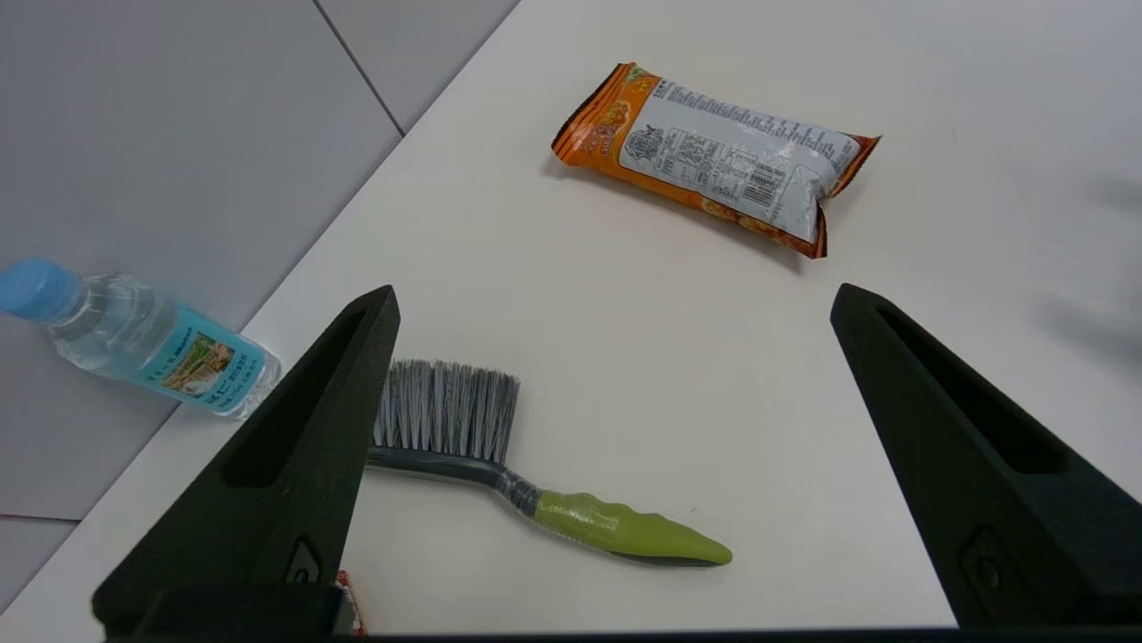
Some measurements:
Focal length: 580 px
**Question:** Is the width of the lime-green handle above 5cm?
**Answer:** no

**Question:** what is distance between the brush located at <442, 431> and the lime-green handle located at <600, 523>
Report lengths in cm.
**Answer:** Around 11.4cm.

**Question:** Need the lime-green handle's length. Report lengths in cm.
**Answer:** Best guess, 11.3cm.

